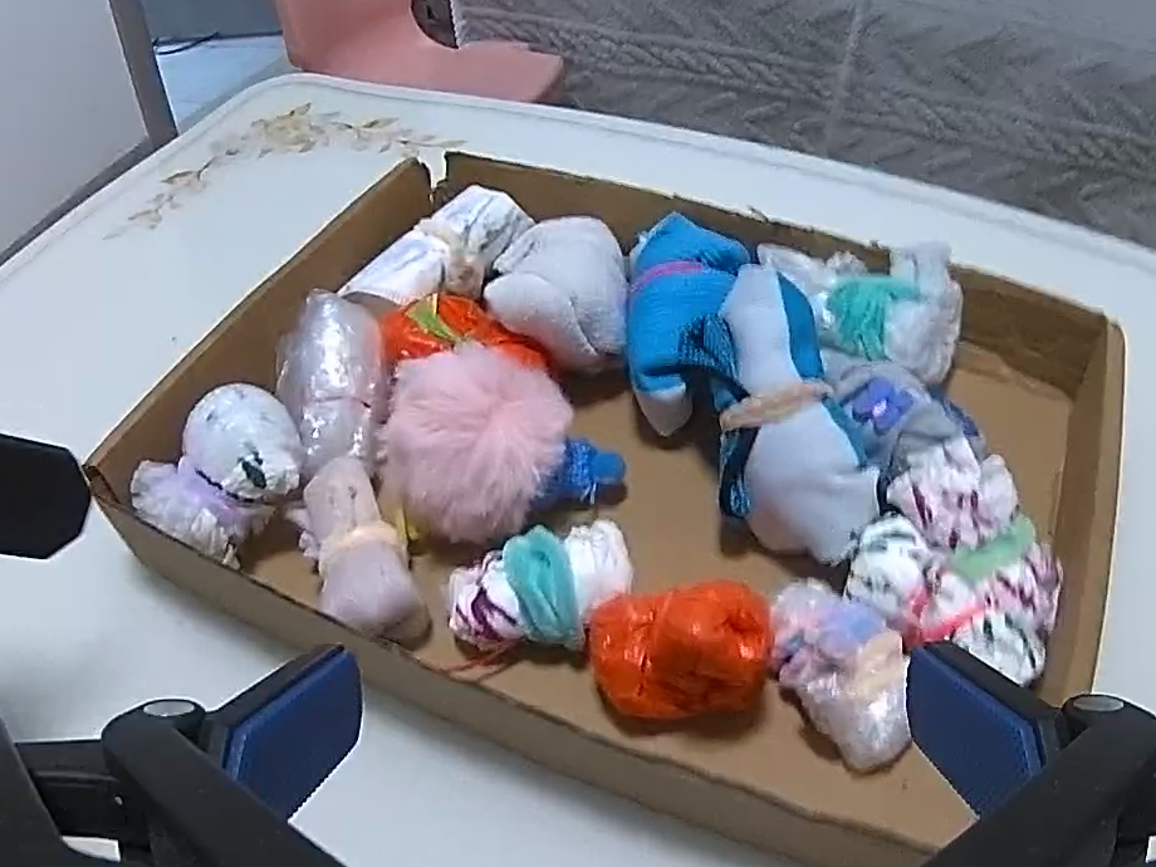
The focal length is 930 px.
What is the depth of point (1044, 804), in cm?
7.0
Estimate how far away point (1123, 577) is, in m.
0.262
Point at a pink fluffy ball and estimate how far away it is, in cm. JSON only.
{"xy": [476, 424], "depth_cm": 24.1}
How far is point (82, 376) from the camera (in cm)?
31.9
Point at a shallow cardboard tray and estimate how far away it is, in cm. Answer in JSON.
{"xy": [1042, 361], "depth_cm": 30.2}
